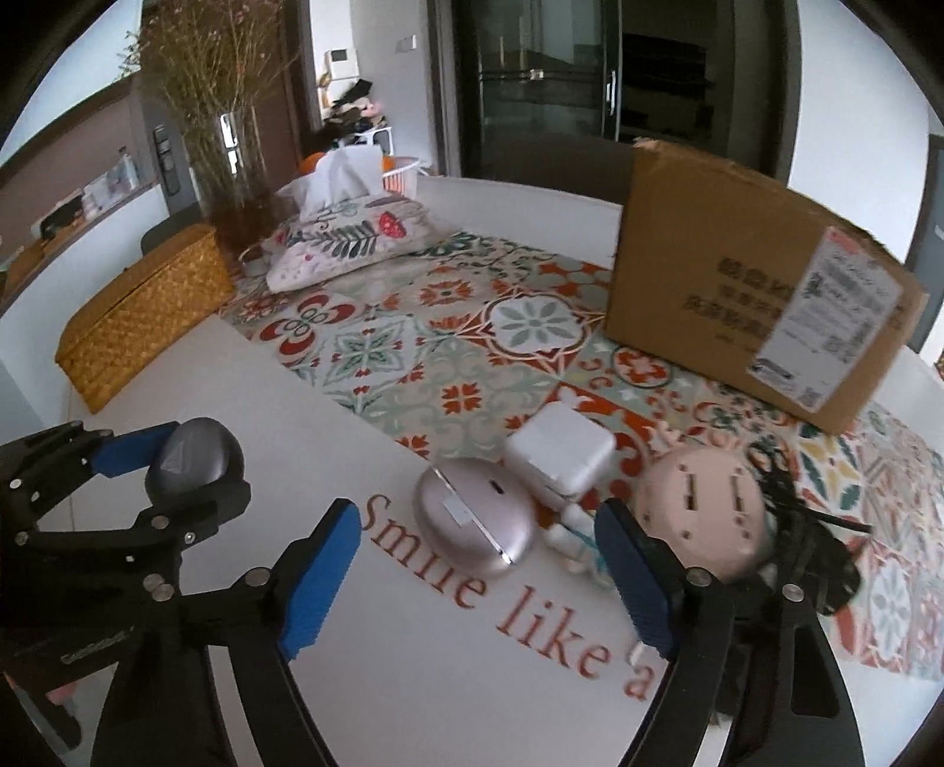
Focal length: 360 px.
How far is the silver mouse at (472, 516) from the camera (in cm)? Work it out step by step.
Actual size: about 4.9 cm
Opposite edges: (437, 552), (513, 476)
Size in pixels = sqrt((513 - 437)^2 + (552 - 476)^2) = 107 px
Depth = focal length * actual size / size in pixels = 360 * 4.9 / 107 = 16.5 cm
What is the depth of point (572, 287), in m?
0.329
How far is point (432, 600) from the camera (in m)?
0.151
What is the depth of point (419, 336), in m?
0.286
